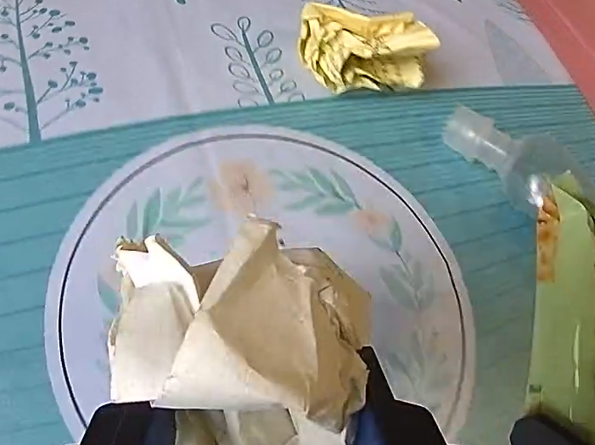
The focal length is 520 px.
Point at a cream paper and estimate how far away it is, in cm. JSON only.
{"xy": [249, 341], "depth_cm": 8.4}
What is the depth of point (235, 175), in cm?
25.4
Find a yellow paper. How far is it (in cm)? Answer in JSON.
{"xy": [348, 50], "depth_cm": 25.5}
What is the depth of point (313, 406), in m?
0.083
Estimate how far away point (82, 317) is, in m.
0.209
